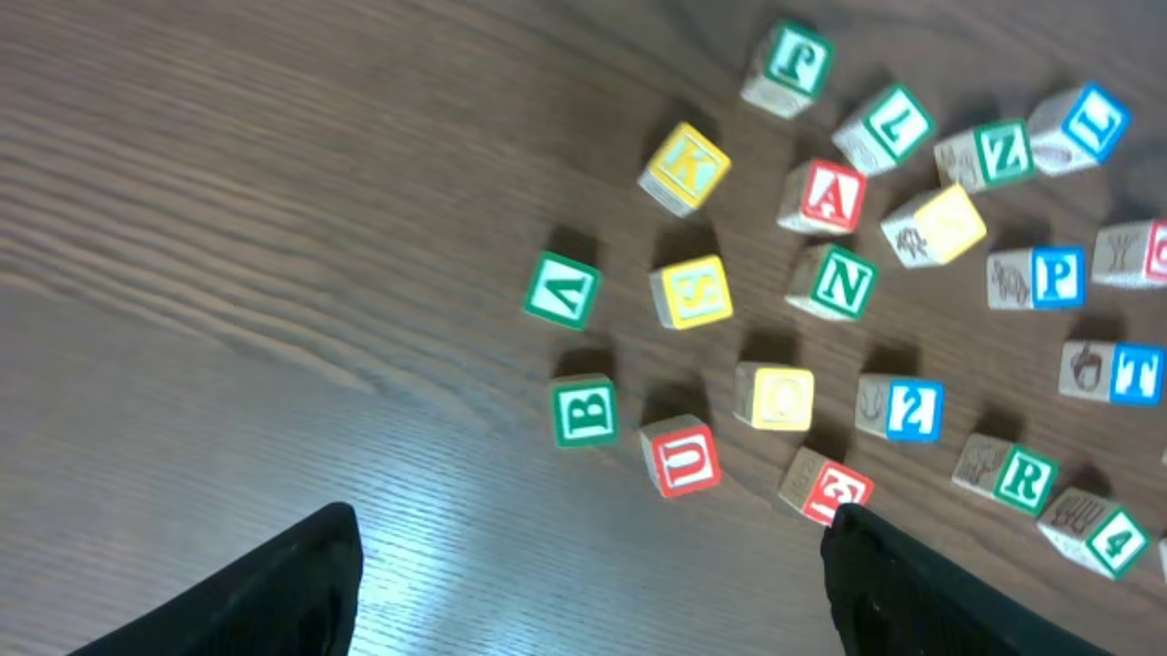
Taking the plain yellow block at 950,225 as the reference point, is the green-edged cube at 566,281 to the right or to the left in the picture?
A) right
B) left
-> B
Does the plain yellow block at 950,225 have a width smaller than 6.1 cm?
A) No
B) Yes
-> B
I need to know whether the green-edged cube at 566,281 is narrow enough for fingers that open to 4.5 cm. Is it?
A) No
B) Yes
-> B
